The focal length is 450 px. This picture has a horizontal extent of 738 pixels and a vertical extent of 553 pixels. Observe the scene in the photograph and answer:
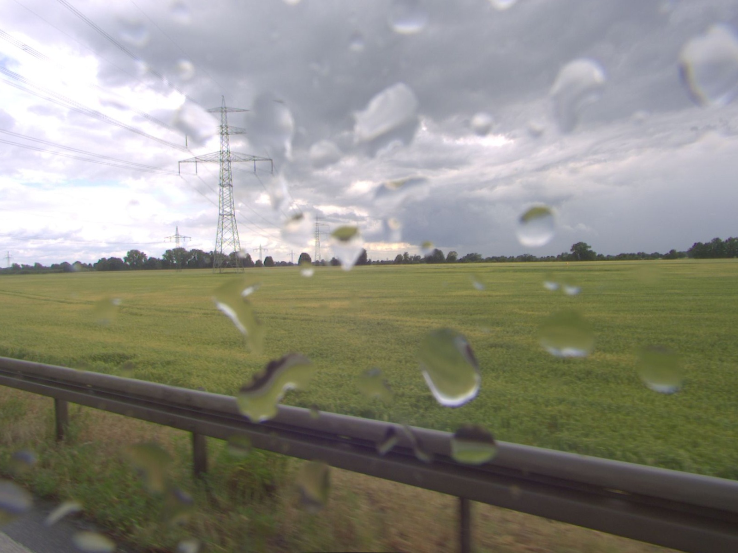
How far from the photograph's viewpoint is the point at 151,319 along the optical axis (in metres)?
23.4

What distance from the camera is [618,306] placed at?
28.7 metres

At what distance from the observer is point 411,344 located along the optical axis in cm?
1543

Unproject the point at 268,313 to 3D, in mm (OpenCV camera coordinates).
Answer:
(-6059, 2106, 26897)

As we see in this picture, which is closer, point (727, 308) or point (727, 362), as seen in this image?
point (727, 362)

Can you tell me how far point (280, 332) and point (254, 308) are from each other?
434 inches

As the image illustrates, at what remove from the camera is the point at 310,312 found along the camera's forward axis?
26.3 m

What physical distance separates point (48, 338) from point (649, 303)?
109 ft

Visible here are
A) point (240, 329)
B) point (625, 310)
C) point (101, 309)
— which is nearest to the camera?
point (240, 329)

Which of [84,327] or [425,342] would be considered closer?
[425,342]

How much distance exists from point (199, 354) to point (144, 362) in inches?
63.1

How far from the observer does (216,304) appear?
32.8 m

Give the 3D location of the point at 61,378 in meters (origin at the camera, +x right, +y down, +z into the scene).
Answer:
(-7.79, 2.48, 11.13)

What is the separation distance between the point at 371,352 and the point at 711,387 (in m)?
8.54

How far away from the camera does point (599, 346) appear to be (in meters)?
15.1

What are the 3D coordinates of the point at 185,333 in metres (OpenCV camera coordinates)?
(-7.43, 2.24, 18.05)

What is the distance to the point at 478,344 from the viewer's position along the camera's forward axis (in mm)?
15140

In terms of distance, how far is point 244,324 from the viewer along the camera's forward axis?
70.8ft

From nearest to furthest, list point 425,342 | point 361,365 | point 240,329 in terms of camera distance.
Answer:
point 361,365 → point 425,342 → point 240,329

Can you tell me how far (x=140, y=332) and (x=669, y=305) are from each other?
2969 centimetres

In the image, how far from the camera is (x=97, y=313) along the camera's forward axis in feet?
87.0

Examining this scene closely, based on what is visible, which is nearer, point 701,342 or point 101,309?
point 701,342

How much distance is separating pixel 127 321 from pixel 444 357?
56.5ft
